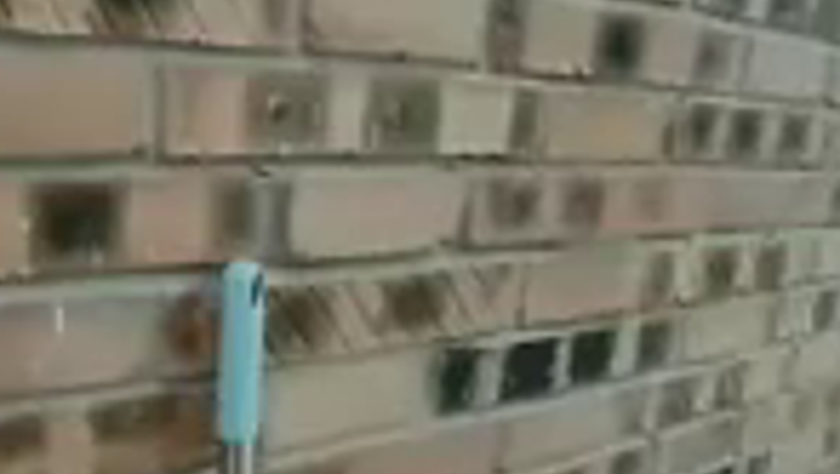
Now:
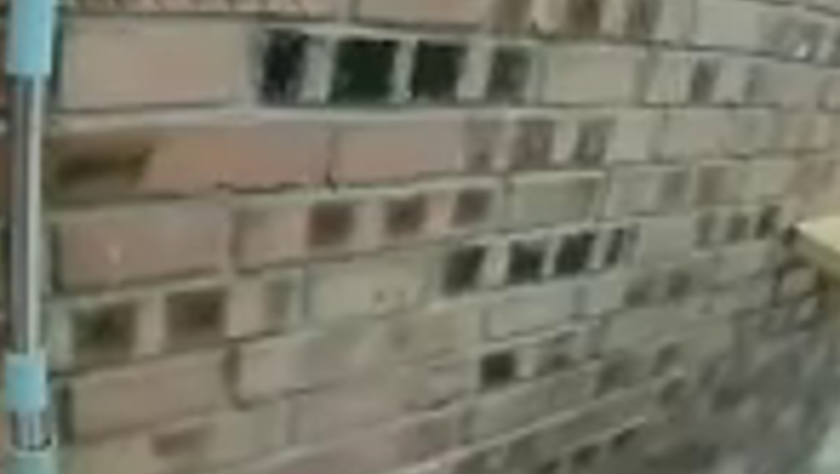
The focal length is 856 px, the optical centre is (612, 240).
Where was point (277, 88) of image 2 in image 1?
[453, 400]
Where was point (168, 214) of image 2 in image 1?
out of view
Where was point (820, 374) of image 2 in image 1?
out of view
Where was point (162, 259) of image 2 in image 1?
out of view
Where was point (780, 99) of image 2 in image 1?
out of view
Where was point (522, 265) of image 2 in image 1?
out of view
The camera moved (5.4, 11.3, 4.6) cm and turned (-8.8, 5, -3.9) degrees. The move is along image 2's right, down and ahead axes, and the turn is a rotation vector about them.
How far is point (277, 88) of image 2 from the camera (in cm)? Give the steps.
Match in image 1: (453, 400)
Lens distortion: too large to triangulate
Estimated depth ≈ 53.7 cm
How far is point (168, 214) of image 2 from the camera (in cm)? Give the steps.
Match in image 1: out of view, so can't triangulate
Estimated depth ≈ 51.8 cm
